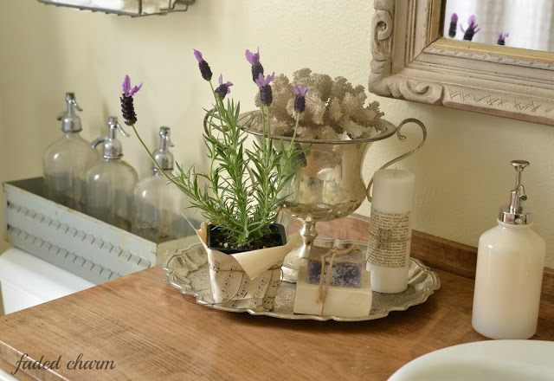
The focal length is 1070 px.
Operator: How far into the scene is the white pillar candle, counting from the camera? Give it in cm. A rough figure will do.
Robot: 149 cm
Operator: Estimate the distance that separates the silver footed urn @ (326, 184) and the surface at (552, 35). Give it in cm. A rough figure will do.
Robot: 37 cm
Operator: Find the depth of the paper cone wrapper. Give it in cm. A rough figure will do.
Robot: 143 cm
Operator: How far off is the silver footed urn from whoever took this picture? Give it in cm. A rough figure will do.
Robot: 149 cm
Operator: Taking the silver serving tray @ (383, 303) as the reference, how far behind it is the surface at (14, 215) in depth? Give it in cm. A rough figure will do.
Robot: 59 cm
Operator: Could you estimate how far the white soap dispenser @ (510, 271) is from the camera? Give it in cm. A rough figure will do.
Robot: 137 cm
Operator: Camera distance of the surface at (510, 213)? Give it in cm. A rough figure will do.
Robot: 137 cm
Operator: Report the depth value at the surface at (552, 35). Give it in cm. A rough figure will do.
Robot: 145 cm
